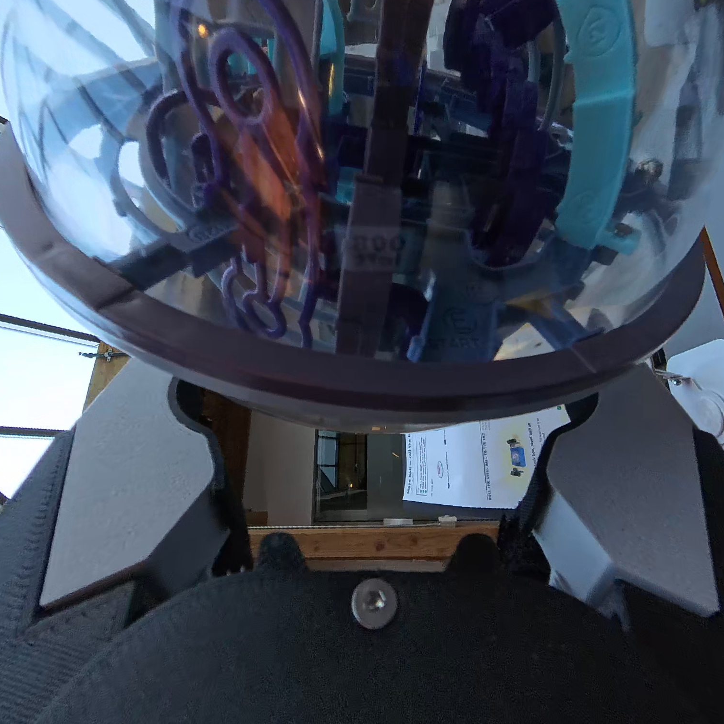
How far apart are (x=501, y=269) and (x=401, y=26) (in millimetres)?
46

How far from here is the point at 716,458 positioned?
0.231 ft

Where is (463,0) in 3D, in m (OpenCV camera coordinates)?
(0.019, -0.066, 0.065)

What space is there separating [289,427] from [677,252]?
177.06 inches

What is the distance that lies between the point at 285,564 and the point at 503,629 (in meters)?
0.03

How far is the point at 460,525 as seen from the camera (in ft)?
9.05

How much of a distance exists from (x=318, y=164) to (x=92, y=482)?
70mm

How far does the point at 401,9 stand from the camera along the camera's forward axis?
6.0 centimetres

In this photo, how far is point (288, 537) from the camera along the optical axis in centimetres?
6.4

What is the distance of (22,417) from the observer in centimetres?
328.5

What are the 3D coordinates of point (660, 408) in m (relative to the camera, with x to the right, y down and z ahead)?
(0.065, 0.010, 0.081)

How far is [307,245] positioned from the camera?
0.07 meters

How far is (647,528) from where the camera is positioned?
0.200 feet

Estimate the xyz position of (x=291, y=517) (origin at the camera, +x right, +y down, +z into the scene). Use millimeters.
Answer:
(-687, 1574, 4186)

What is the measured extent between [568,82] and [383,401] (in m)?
0.07

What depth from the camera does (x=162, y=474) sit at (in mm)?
76

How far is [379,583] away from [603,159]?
82 millimetres

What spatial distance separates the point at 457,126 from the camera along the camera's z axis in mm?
69
